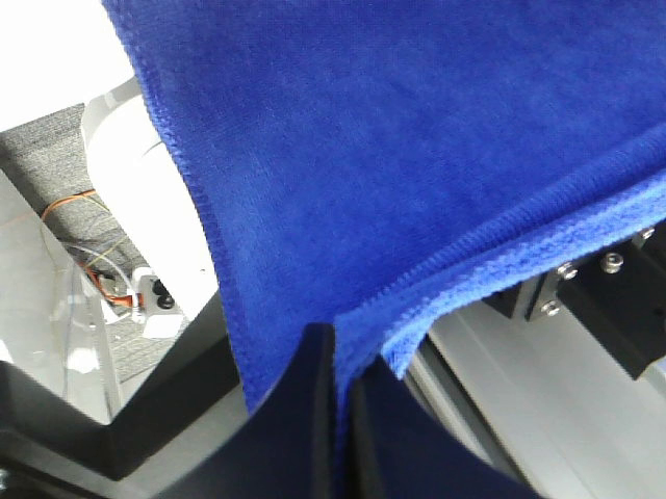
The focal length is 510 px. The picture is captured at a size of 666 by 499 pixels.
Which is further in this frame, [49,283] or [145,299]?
[145,299]

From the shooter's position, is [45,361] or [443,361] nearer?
[443,361]

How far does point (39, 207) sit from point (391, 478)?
1.19 meters

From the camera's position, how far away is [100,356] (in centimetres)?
112.0

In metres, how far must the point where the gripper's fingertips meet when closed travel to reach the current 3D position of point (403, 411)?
0.04

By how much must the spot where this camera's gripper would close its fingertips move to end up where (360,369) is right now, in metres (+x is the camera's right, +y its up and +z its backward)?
(0.005, 0.006, 0.027)

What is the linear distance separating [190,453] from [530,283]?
0.19 meters

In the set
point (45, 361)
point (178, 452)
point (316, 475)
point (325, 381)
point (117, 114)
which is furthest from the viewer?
point (45, 361)

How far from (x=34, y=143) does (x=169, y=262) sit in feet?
2.24

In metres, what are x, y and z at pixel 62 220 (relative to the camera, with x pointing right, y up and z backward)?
(-0.586, 0.013, -1.132)

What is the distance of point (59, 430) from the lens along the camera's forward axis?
19.5 cm

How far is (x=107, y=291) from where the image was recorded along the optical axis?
4.193 ft

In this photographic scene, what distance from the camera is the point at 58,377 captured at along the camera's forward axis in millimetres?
889

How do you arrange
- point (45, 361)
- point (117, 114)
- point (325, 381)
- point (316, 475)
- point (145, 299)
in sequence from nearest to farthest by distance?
point (316, 475), point (325, 381), point (117, 114), point (45, 361), point (145, 299)

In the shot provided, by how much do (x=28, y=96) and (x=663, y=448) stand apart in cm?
35.6

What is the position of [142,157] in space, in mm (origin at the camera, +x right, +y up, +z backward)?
(-134, 49, -367)

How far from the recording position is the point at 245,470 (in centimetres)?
6.5

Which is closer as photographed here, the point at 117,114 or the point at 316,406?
the point at 316,406

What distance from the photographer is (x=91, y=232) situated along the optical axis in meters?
1.18

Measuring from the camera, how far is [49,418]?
0.19 metres

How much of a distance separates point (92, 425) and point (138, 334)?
126.7 cm

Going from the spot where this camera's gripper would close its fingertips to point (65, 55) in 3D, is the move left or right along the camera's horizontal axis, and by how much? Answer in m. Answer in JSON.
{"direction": "left", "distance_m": 0.064}

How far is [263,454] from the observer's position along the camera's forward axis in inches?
2.70

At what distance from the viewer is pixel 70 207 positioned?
111.5 centimetres

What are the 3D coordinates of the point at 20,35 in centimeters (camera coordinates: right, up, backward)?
(-7.0, 4.3, -11.7)

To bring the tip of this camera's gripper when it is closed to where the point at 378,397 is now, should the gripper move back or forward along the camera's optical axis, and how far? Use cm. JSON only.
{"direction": "back", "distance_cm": 3.6}
